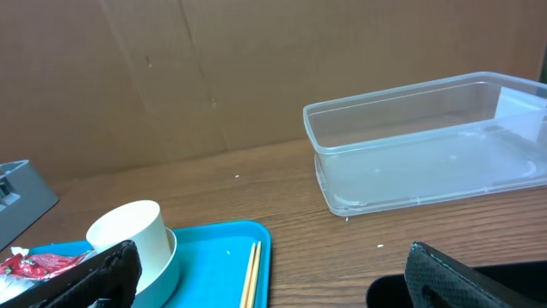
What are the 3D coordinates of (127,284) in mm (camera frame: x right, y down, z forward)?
(-46, 41, 88)

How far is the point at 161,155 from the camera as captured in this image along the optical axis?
66.5 centimetres

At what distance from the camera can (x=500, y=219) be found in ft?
1.043

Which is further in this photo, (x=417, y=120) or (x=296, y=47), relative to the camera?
(x=296, y=47)

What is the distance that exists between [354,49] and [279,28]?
151mm

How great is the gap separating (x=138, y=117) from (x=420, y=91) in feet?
1.875

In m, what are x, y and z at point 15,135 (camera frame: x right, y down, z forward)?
(-0.613, -0.043, 0.654)

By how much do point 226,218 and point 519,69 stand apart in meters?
0.630

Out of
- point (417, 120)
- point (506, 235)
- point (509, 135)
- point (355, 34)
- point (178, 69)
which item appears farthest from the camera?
point (178, 69)

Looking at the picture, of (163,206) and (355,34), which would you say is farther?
(355,34)

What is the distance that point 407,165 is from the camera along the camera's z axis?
0.339 meters

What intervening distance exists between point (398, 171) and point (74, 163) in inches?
28.88

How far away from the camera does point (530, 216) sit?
31.3 cm

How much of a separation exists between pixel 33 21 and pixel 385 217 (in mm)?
717

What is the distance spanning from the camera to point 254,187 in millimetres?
489

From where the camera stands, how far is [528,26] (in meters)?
0.514

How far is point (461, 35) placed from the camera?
0.525 m

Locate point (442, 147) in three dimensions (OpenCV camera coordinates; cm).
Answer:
(19.8, -0.7, 32.7)

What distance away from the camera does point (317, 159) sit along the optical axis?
18.94 inches

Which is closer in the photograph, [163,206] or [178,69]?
[163,206]

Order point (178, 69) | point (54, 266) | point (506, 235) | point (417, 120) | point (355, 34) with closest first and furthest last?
point (506, 235), point (54, 266), point (417, 120), point (355, 34), point (178, 69)

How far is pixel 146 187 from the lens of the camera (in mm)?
577

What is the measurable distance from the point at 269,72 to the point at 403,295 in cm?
45.2
